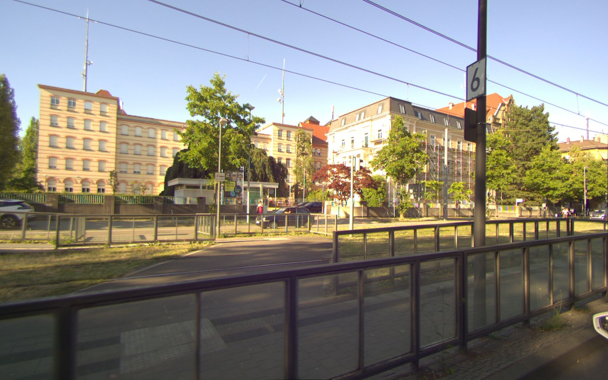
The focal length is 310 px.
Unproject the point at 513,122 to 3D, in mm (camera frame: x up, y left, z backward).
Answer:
(13085, -40517, -61099)

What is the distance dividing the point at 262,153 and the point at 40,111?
50.9 meters

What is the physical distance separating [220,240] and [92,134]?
2671 inches

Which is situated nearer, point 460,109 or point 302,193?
point 460,109

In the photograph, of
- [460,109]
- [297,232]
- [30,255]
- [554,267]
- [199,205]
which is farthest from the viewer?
[199,205]

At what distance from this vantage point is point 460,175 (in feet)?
196

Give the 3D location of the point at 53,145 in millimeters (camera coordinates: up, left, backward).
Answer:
(8649, 48919, -60200)

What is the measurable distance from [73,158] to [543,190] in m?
83.9

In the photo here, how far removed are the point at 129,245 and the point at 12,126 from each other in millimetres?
76683

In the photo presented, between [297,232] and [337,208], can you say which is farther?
[337,208]

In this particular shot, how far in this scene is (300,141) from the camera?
76.3m

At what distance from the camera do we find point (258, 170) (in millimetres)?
36856

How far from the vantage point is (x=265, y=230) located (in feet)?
46.8

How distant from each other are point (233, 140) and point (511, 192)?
58.7 m

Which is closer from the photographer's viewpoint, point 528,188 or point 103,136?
point 528,188

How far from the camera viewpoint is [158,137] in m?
70.6

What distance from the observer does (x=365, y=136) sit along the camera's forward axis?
5725 cm

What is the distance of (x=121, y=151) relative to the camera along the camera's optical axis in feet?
220

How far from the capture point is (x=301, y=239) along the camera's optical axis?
11200mm

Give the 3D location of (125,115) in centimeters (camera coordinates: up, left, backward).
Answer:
(1600, 3911, -6738)

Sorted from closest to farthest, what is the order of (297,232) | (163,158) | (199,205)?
(297,232)
(199,205)
(163,158)

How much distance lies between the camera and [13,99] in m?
64.5

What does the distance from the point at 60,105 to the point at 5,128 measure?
35.6 ft
